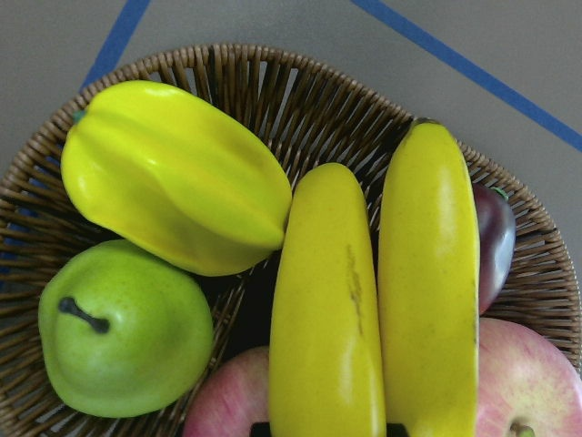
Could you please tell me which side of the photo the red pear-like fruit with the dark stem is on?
The pear-like fruit with the dark stem is on the left side, but it is green rather than red.
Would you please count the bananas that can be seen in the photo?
There are two bananas in the photo.
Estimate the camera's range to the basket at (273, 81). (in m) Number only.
0.20
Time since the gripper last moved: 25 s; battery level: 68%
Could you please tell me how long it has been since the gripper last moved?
25 seconds
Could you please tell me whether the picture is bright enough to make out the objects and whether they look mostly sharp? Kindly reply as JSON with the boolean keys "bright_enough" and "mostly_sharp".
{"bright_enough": true, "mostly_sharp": true}
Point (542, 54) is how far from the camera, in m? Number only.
0.28
